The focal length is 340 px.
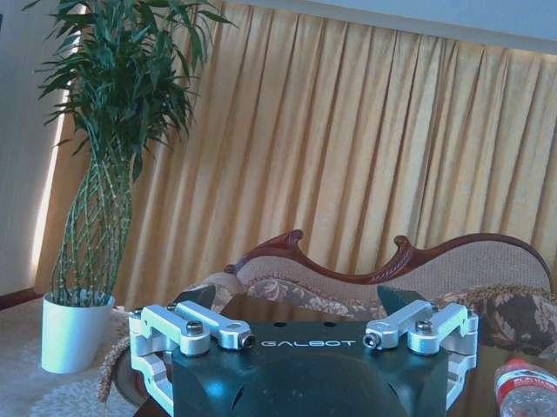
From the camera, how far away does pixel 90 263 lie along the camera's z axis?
6.150 feet

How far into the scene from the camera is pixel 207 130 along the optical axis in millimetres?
2397

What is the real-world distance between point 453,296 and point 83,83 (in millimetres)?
2022

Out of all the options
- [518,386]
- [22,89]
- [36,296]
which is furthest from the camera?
[36,296]

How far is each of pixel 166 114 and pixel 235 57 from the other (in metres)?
0.755

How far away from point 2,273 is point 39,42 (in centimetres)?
147.9

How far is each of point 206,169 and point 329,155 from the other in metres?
0.859

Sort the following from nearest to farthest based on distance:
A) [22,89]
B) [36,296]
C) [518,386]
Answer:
[518,386]
[22,89]
[36,296]

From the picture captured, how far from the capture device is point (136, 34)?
62.05 inches

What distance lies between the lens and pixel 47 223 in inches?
95.72

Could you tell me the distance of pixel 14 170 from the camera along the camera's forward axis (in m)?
2.118

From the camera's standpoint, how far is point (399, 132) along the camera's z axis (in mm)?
2309

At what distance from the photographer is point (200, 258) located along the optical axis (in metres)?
2.425

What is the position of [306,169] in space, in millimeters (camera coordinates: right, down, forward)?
(186, -297, 2372)

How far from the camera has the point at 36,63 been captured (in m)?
2.129

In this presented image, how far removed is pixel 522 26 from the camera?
1971mm

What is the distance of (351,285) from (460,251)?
0.604 m

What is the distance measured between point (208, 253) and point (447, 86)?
201.8 centimetres

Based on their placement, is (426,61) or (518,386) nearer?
(518,386)

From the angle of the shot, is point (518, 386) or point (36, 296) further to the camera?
point (36, 296)

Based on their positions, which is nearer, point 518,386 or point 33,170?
point 518,386

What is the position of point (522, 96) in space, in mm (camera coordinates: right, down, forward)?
(1658, -793, 2322)

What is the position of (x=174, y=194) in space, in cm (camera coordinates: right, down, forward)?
(-74.1, -13.1, 240.9)
